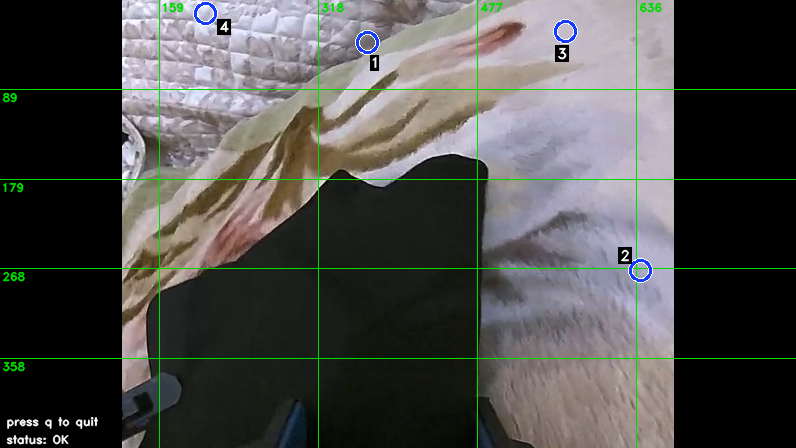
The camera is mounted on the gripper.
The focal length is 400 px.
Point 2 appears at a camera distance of 4.2 inches.
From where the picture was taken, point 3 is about 8.6 inches away.
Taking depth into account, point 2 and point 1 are 15.4 inches apart.
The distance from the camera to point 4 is 16.9 inches.
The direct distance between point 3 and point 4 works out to 17.1 inches.
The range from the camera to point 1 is 16.3 inches.
